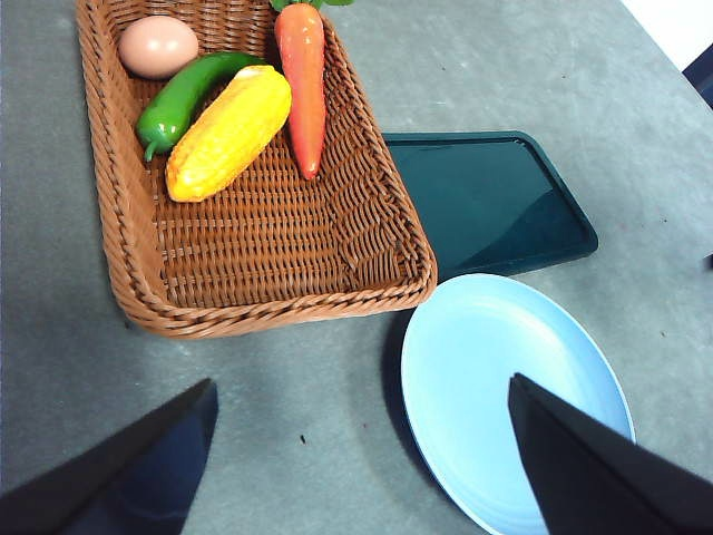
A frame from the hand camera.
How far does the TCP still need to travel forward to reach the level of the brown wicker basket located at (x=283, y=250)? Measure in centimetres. Around 24.8cm forward.
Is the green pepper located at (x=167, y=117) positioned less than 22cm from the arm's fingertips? No.
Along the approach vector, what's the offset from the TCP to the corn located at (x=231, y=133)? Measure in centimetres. Around 25.2cm forward.
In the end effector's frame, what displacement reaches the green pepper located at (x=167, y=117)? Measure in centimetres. You'd move 13.7cm left, 4.6cm up and 25.9cm forward.
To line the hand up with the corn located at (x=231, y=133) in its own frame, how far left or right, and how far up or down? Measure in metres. The gripper should go 0.092m left and 0.036m up.
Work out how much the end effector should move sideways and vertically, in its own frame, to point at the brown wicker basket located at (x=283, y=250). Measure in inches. You'd move 2.4in left and 1.8in down.
